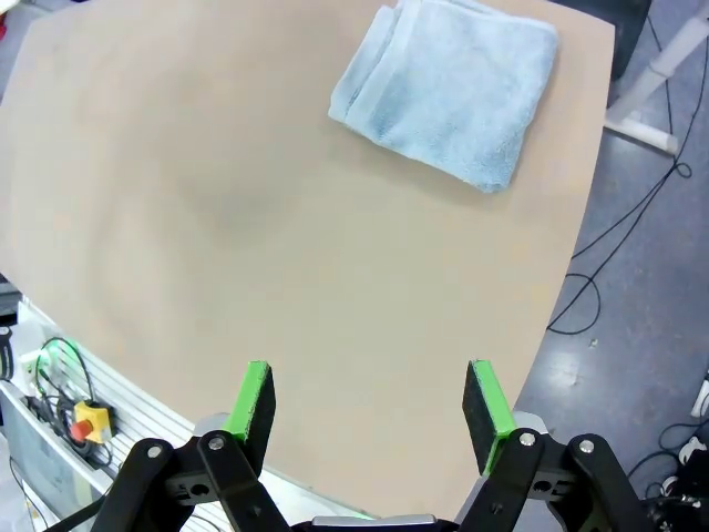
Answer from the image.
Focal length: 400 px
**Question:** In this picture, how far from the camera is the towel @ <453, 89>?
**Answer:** About 33.4 centimeters

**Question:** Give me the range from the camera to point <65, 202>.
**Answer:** About 53.9 centimeters

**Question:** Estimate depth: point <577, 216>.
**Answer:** About 33.4 centimeters

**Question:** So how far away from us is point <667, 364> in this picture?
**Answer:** About 104.1 centimeters

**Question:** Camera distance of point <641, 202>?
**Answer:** About 104.1 centimeters

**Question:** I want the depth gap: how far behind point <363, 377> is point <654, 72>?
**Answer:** About 22.1 centimeters

